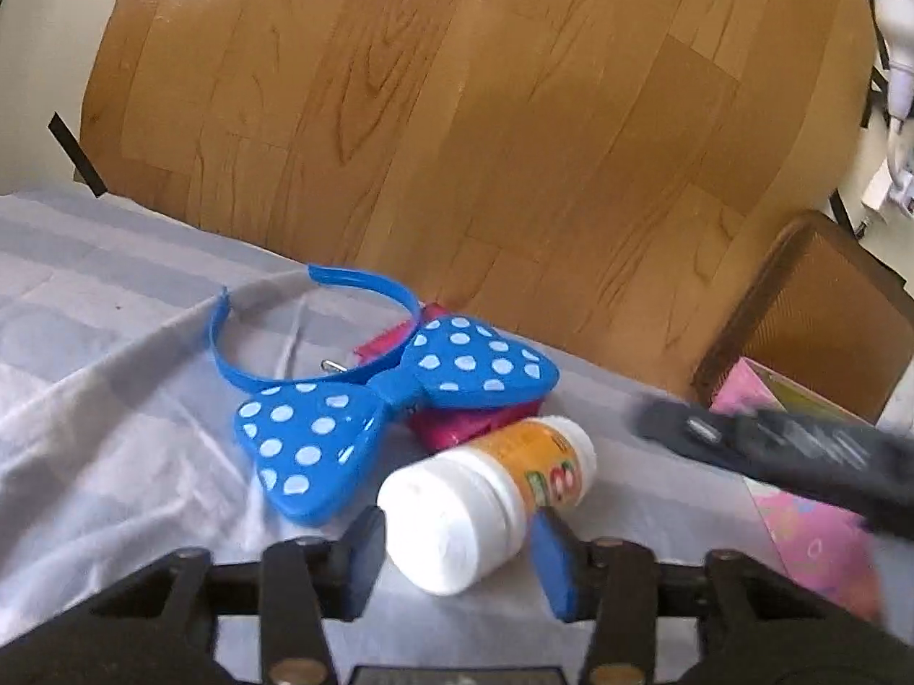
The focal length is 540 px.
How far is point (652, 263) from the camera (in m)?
0.491
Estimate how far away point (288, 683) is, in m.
0.058
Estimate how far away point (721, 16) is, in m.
0.355
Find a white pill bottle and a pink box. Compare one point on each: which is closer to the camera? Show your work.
White pill bottle: pixel (459, 509), depth ≈ 17.9 cm
Pink box: pixel (824, 546), depth ≈ 26.7 cm
Compare the depths: 17.9 < 26.7
Answer: white pill bottle
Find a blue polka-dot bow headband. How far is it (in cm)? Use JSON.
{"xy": [310, 434], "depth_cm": 20.3}
